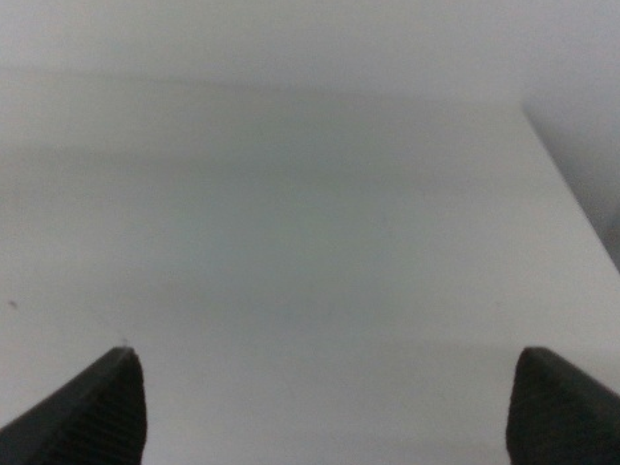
How far off is pixel (x=274, y=366) from whoever took this picture?
31.8cm
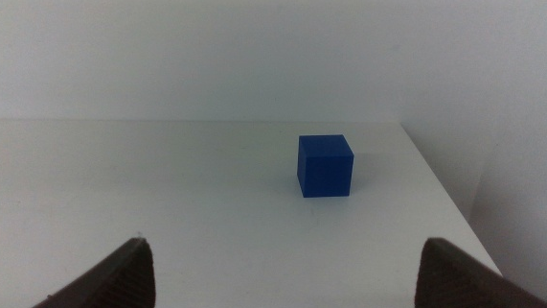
How far off is pixel (x=88, y=289) from whoever took this picture?
8.6cm
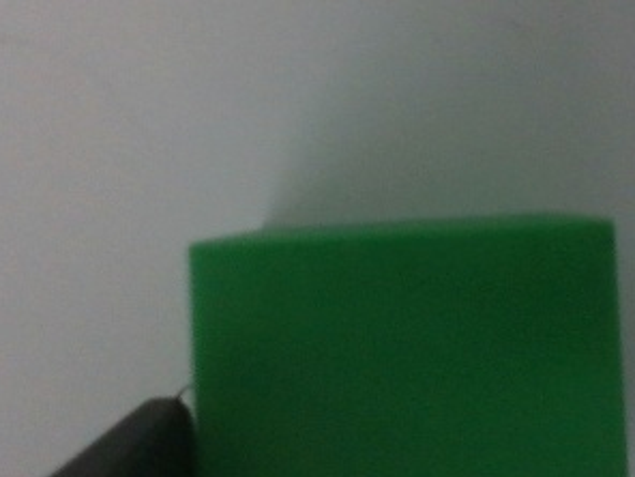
How far off is pixel (x=599, y=355) from whoever took this picture?
11.5cm
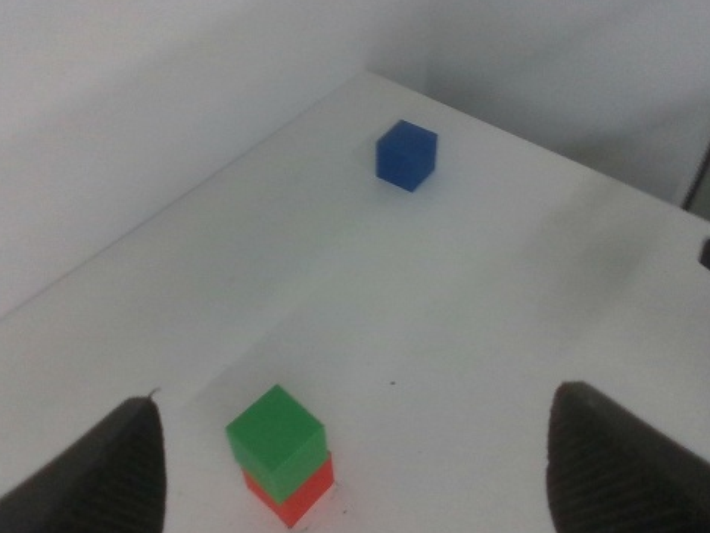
How far off is pixel (x=513, y=512) from whoever took this picture?
54.1cm
